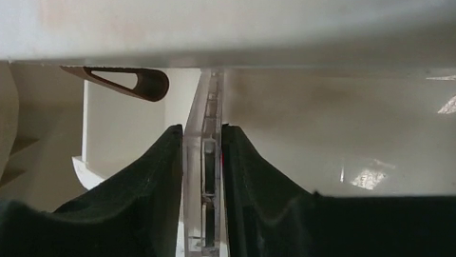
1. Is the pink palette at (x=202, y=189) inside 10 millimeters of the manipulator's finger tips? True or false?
False
